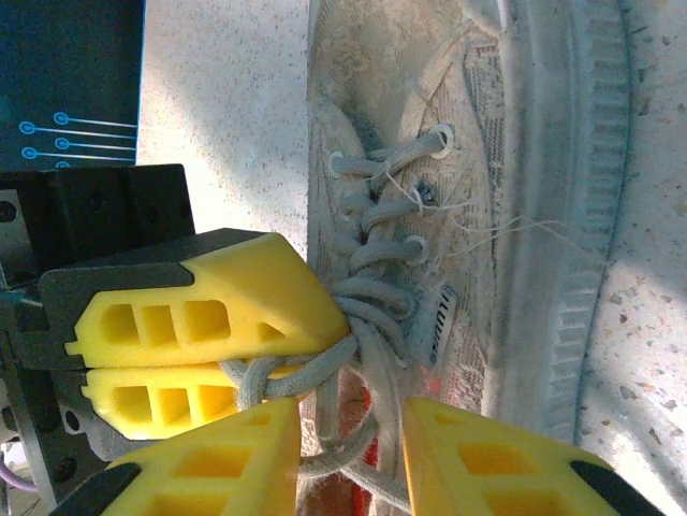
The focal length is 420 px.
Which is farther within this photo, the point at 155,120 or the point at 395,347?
the point at 155,120

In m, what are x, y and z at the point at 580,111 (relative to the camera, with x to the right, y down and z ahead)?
(0.056, -0.036, 0.100)

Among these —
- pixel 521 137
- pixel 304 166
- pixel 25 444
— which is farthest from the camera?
pixel 304 166

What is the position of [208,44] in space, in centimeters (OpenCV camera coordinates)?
(-11.6, -18.5, 35.5)

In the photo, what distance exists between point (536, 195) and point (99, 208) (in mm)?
128

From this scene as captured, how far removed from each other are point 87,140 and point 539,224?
0.698 meters

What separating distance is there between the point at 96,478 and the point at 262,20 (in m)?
0.288

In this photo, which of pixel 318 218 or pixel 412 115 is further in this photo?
pixel 318 218

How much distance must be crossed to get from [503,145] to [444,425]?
2.49 inches

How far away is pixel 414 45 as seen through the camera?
0.414 ft

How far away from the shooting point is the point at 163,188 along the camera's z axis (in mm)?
148

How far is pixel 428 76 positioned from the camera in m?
0.108

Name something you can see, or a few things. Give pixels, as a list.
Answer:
- white laces (378, 219)

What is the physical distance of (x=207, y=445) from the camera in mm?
71

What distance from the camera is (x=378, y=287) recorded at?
0.373 feet

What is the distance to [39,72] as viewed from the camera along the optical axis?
54.8 centimetres

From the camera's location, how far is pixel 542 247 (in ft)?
0.334

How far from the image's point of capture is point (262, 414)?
8.1 cm
